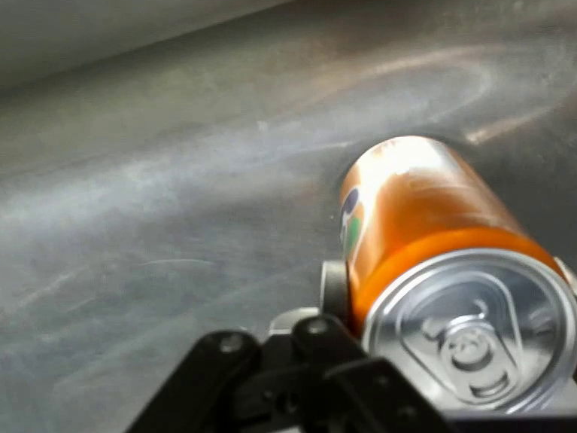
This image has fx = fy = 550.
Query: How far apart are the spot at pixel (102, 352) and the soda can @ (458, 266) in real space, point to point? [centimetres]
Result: around 19.2 cm
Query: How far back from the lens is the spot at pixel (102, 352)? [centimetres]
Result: around 26.3 cm
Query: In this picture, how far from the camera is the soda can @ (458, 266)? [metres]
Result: around 0.127 m
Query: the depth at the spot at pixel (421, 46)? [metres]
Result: around 0.204 m
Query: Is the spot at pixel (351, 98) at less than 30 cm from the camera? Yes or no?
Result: yes
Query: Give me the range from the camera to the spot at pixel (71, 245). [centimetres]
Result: around 24.7 cm
